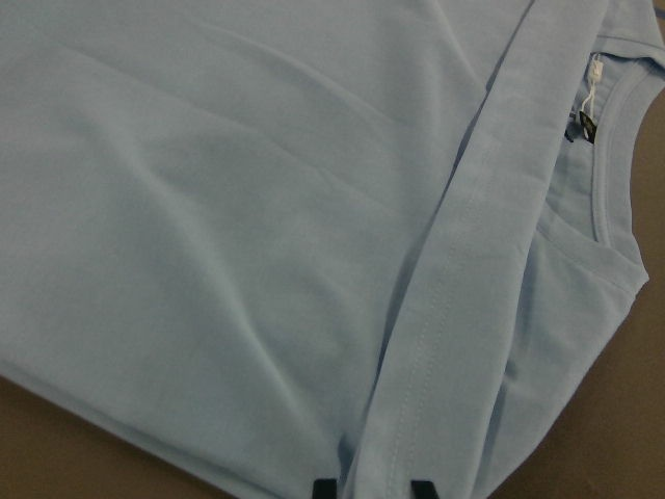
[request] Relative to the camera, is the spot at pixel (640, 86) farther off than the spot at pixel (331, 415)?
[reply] Yes.
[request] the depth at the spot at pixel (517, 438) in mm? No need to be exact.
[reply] 199
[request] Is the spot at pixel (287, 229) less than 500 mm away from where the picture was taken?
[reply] Yes.
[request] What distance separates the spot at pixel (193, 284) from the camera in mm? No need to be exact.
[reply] 200
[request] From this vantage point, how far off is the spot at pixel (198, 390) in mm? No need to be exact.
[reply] 183
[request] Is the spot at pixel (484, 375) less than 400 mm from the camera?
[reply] Yes.
